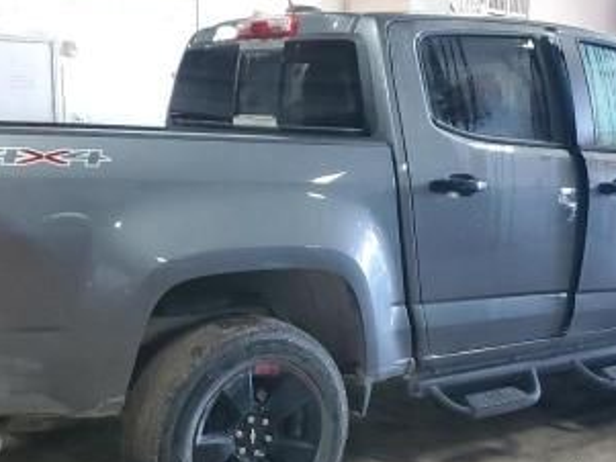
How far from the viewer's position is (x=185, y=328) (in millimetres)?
3249

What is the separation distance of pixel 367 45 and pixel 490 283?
100 cm

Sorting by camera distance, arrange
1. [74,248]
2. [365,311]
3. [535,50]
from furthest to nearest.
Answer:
[535,50], [365,311], [74,248]

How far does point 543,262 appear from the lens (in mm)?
3978

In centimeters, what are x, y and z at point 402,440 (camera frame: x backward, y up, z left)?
(-443, -94, -42)

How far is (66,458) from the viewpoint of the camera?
4.11 meters

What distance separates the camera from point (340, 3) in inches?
759

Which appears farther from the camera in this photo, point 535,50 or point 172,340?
point 535,50

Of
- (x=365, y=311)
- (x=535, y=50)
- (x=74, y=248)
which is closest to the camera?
(x=74, y=248)

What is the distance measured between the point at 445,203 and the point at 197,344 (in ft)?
3.56

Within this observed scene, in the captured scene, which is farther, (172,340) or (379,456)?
(379,456)

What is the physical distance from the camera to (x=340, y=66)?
3696mm

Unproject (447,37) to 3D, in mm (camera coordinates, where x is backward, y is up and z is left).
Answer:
(-3801, 715, -517)

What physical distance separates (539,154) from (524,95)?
0.26 meters

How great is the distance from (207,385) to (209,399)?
2.1 inches

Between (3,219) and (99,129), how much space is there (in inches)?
17.1

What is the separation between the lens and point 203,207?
119 inches

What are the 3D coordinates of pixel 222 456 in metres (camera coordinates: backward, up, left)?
(-3.16, -0.73, 0.28)

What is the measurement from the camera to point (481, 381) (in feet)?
12.9

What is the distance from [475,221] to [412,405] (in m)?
1.57

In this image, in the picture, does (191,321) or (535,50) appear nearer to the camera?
(191,321)

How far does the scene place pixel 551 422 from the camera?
4.72 metres

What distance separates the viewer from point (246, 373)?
3172 millimetres
